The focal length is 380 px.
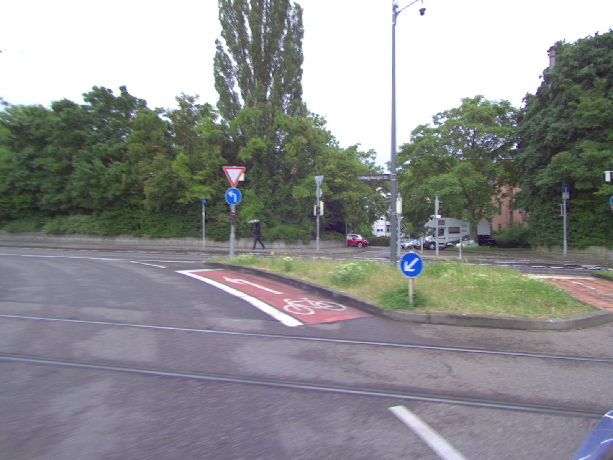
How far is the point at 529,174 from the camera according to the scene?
23.4m

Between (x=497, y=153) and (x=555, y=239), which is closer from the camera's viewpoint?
(x=555, y=239)

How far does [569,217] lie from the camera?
21315 millimetres

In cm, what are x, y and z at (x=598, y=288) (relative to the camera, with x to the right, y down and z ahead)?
(682, 132, 881)

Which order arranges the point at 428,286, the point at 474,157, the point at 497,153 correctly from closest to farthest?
the point at 428,286
the point at 474,157
the point at 497,153

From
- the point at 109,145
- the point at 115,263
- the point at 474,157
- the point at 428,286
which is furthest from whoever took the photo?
the point at 474,157

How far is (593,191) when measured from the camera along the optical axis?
20.6 m

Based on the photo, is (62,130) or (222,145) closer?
(62,130)

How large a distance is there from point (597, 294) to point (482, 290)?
301cm

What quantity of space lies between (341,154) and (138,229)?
14.6 meters

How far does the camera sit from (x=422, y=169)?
3085cm

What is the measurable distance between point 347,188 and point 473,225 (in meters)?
11.1

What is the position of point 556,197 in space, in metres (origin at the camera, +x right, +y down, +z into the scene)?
(15.31, -1.92, 23.16)

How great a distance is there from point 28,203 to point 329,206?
21.0 m

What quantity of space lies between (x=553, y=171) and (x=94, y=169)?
1087 inches

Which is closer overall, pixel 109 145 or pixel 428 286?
pixel 428 286

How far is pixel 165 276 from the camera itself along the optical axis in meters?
9.69

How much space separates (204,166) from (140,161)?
443 centimetres

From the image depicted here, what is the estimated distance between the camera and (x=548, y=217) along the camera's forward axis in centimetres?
2305

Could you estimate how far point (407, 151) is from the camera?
3119cm

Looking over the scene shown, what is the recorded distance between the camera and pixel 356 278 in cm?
839

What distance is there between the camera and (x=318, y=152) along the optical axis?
2848 cm

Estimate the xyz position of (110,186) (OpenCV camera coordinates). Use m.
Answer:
(-12.44, -2.63, 24.19)
